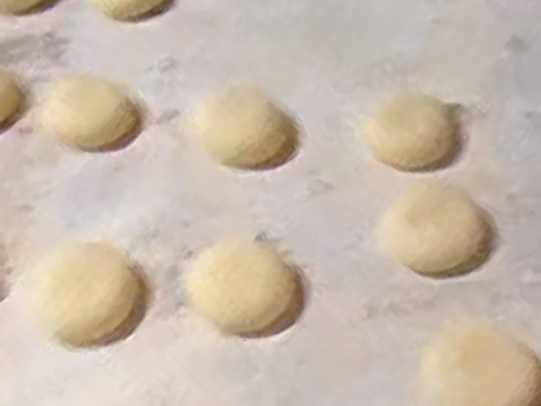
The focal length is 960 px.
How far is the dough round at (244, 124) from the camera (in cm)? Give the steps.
Endpoints: (190, 131), (299, 131)
Actual size ≈ 5.4 cm
Apparent size = 299 − 190 = 109 px
Depth = focal length × actual size / apparent size = 960 × 5.4 / 109 = 47.6 cm
